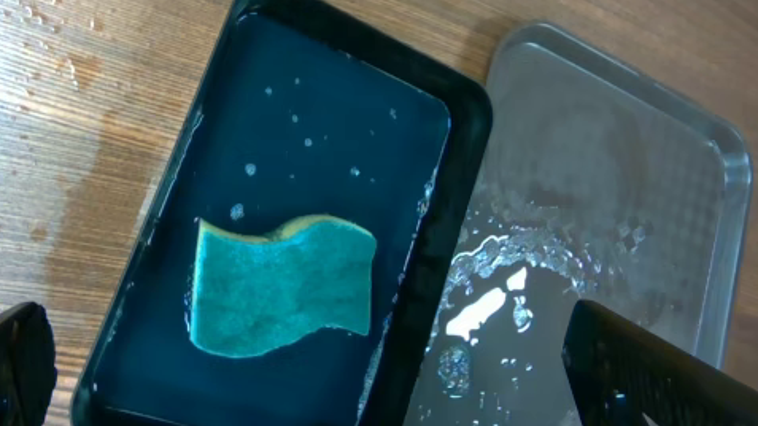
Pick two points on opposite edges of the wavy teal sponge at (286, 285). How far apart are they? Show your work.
Actual span ~ 10.7 cm
Opposite edges: (191, 289), (371, 283)
Apparent span = sqrt((371 - 191)**2 + (289 - 283)**2) = 180 px
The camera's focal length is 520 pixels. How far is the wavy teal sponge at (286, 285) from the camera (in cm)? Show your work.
Distance from the camera = focal length * actual span / apparent span = 520 * 10.7 / 180 = 30.9 cm
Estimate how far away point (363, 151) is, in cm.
35.1
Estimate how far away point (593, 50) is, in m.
0.409
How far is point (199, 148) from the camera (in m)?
0.316
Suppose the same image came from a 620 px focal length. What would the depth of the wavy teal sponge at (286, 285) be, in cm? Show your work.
Distance from the camera = focal length * actual span / apparent span = 620 * 10.7 / 180 = 36.9 cm
